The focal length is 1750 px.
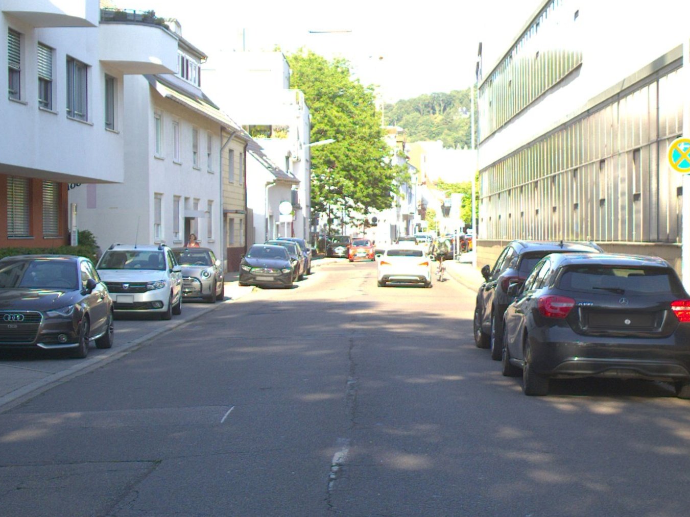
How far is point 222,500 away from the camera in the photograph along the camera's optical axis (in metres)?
10.4

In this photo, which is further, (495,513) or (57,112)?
(57,112)

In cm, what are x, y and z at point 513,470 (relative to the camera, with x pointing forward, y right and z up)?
(1188, 115, -144)

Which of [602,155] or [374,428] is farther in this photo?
[602,155]

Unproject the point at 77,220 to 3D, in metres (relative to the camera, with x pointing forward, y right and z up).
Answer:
(49.57, -7.56, 1.07)

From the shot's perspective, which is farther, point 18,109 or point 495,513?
point 18,109

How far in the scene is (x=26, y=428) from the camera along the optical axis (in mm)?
14621

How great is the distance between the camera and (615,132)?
4077 cm

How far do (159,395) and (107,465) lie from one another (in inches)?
208

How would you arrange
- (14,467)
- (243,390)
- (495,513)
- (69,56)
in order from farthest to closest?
(69,56), (243,390), (14,467), (495,513)

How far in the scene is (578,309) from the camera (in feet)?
55.7

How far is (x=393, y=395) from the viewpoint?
17.1m

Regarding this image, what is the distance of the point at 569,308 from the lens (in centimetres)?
1703

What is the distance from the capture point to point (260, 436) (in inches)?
541

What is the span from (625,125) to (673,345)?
22.6 m

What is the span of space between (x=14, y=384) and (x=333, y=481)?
29.6ft

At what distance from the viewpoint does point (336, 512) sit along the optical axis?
32.1ft

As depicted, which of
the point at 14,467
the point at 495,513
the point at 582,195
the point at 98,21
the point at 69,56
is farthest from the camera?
the point at 582,195

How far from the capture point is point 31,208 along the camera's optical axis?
44550 mm

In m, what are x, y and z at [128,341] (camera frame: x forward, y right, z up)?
(27.42, -3.38, -1.28)

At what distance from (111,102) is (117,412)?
31439 millimetres

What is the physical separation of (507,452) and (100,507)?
140 inches

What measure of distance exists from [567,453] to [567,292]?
4338 mm
